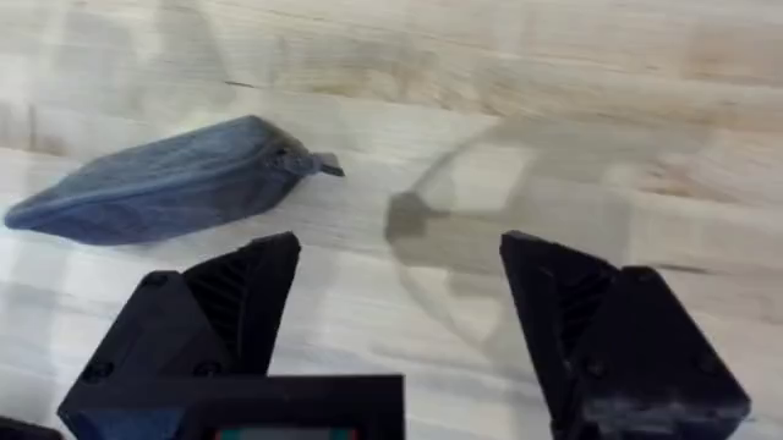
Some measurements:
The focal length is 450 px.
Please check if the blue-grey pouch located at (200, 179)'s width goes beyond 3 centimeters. yep
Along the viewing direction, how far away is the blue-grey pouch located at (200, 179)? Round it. about 33 centimeters
